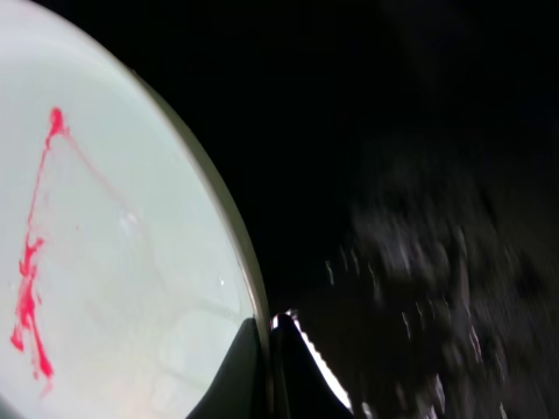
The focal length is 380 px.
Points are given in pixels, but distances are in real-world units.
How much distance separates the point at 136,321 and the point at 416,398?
0.120 meters

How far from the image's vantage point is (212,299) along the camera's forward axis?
123 millimetres

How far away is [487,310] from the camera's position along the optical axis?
0.145 meters

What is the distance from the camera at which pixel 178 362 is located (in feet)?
0.436

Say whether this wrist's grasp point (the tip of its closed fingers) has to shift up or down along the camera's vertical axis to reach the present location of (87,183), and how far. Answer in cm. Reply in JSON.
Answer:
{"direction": "up", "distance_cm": 4.4}

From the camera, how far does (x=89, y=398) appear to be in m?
0.153

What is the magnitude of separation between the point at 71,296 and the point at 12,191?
47 mm

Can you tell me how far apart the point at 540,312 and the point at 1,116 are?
210 mm

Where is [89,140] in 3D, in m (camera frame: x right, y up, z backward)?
(-0.065, 0.024, -0.125)

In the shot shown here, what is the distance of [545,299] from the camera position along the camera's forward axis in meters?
0.138

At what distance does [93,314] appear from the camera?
0.469 feet

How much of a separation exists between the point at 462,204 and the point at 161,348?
0.121m

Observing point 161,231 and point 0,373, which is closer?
point 161,231

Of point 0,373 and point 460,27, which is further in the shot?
point 0,373

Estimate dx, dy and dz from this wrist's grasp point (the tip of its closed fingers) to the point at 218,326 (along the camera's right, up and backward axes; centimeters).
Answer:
(-1.5, -0.4, -2.9)

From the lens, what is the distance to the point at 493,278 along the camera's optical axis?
0.142 m

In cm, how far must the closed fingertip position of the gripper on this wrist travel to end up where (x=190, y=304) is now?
4.0

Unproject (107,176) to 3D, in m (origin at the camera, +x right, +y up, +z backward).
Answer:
(-0.059, 0.011, -0.127)

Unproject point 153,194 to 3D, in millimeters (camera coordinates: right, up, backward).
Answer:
(-42, 5, -123)

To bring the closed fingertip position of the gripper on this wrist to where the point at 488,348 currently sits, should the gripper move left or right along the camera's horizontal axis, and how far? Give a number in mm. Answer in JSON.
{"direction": "right", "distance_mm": 86}

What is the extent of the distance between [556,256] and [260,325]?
110mm

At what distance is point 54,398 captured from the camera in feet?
0.526

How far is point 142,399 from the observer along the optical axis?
143mm

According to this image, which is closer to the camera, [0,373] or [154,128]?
[154,128]

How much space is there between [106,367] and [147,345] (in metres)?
0.026
